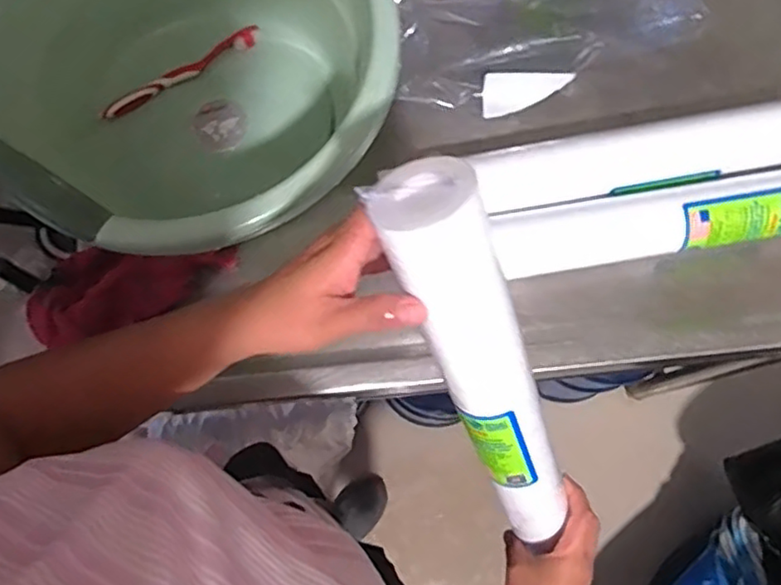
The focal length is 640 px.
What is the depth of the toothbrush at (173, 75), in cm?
67.0
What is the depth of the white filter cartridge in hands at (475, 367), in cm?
45.3
